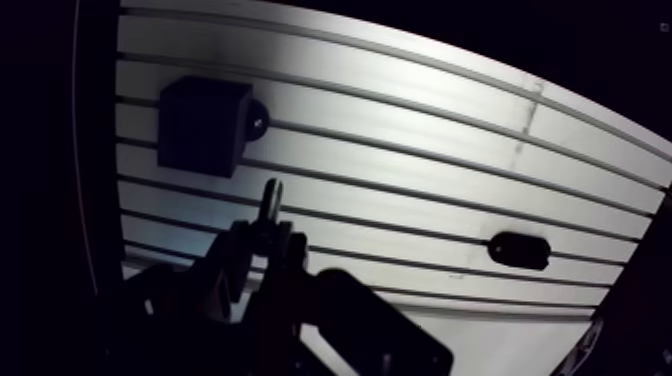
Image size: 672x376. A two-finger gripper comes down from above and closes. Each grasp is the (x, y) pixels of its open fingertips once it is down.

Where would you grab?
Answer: [[499, 270], [541, 229]]

